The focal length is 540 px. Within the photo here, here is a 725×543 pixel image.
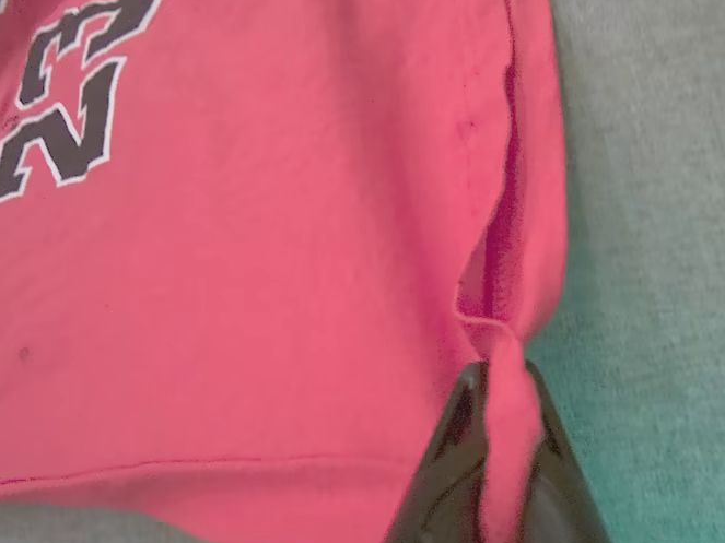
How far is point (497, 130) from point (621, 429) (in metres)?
0.085

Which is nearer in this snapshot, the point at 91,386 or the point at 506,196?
the point at 506,196

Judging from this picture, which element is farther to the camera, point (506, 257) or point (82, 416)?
point (82, 416)

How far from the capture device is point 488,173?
0.472 ft

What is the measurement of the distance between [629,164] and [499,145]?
3.7 centimetres

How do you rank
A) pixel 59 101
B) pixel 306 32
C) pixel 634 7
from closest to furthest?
pixel 634 7, pixel 306 32, pixel 59 101

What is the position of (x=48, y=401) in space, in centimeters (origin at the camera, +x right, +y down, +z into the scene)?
(-9.5, 4.1, 18.7)

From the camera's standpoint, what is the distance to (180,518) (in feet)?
0.526

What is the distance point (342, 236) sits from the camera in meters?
0.156

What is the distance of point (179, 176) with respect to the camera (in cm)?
19.9

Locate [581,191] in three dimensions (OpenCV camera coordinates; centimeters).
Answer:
(6.0, -2.3, 14.4)

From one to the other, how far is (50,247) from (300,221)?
99 mm

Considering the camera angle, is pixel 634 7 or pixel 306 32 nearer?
pixel 634 7

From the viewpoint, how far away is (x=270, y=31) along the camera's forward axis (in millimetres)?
204

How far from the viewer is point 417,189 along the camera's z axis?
0.157 m

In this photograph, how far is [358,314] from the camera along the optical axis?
0.476ft

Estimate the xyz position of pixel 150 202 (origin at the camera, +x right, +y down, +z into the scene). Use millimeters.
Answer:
(-68, -22, 201)

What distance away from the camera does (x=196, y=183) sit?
19.5 cm

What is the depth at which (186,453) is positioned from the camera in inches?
6.20

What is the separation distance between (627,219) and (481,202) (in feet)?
0.130

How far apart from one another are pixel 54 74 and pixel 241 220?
12.6cm

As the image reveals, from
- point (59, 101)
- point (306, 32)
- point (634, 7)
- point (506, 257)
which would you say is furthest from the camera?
point (59, 101)
